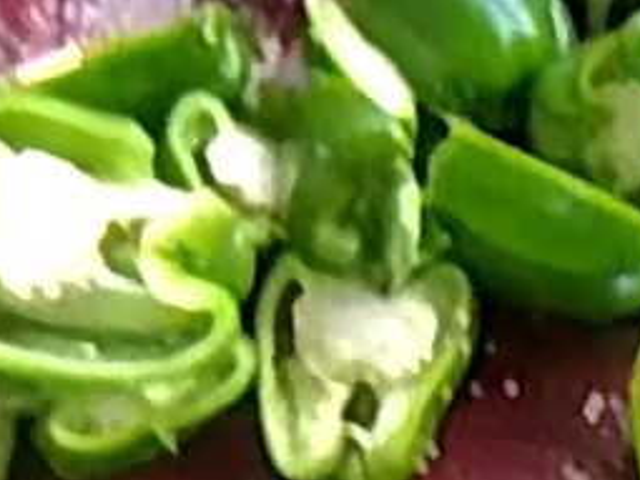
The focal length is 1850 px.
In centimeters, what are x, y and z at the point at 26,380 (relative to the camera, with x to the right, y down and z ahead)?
(-9.2, 4.4, 57.9)

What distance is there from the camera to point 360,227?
0.60m

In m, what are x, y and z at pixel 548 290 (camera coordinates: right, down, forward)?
(0.075, 0.017, 0.605)

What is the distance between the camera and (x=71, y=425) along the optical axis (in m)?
0.58

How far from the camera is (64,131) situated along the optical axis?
0.60 m

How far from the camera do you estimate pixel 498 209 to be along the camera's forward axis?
0.60m

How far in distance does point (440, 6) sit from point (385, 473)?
0.551 feet

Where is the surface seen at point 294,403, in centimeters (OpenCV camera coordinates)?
(-0.8, 5.5, 61.4)

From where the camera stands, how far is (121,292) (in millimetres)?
587

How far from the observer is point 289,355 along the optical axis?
621mm

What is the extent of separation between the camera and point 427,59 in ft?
2.16

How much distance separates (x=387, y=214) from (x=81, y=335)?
105 mm

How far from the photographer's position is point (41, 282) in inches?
22.77

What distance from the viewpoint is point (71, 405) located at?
0.58 meters

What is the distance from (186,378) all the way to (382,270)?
0.07m
